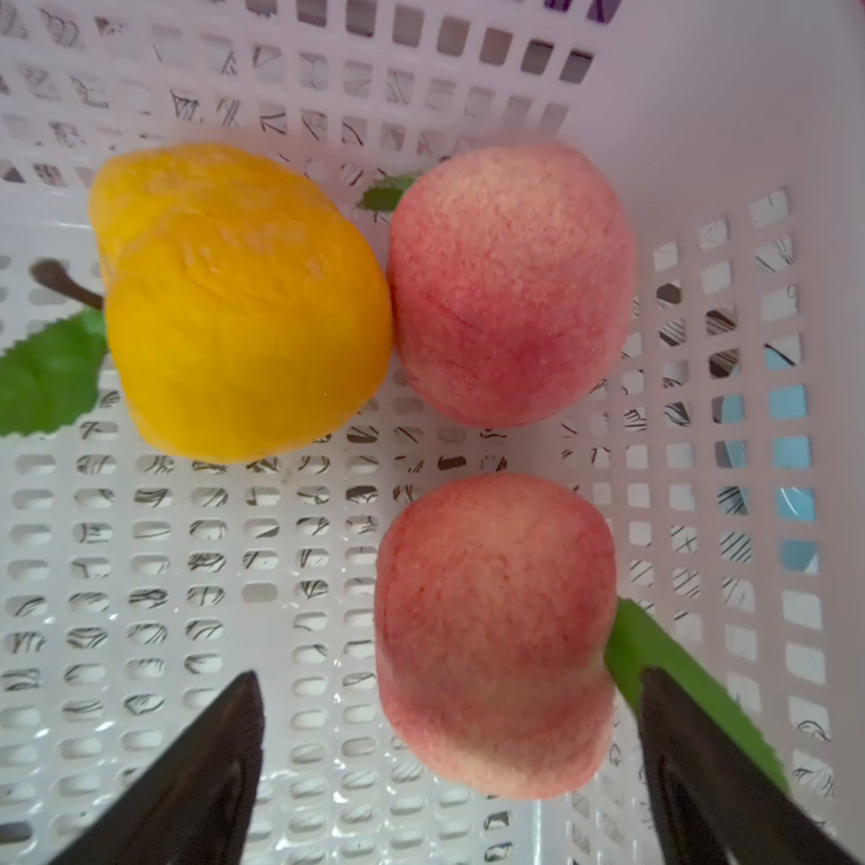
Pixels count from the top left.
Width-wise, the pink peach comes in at 5.5 centimetres.
